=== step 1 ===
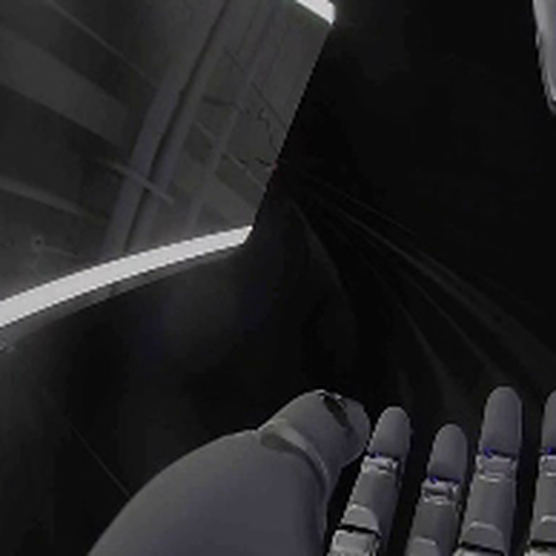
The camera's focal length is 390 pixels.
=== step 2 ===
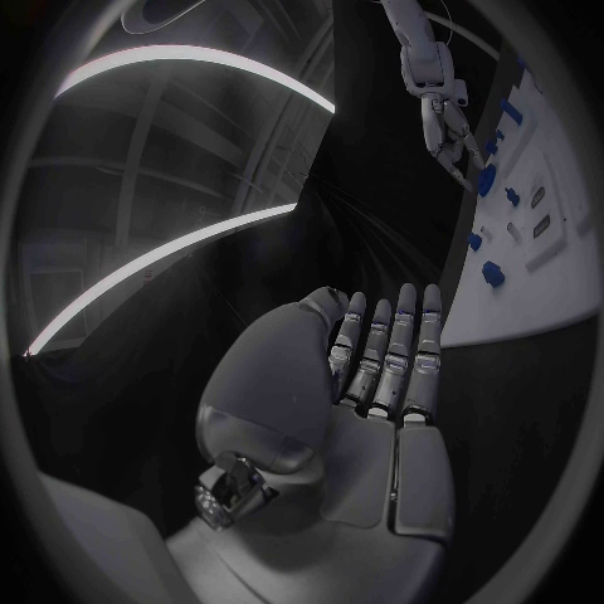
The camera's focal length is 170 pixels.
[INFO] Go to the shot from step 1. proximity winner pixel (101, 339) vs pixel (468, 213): pixel (101, 339)
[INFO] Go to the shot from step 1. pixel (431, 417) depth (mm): 820
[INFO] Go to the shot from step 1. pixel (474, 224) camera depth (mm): 1160
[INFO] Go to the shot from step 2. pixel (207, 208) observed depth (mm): 1883
